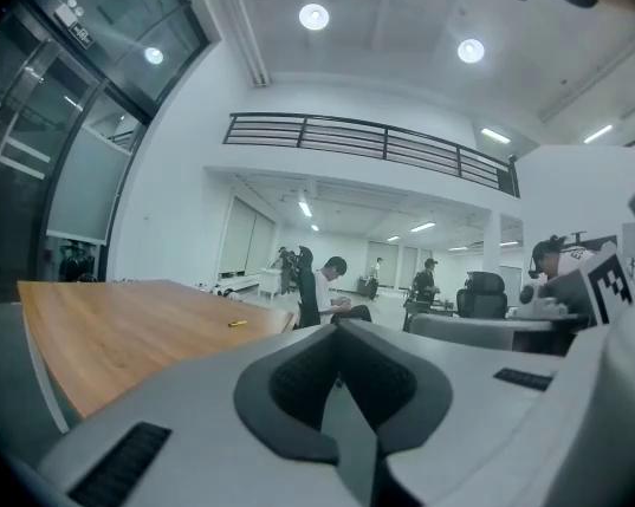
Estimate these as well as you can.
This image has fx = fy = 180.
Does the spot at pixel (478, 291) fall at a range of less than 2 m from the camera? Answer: Yes
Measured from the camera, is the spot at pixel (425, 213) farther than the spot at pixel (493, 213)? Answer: Yes
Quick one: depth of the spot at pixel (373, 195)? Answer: 3.58 m
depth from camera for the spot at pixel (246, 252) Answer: 5.18 m
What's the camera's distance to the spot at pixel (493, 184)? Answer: 2.44 m
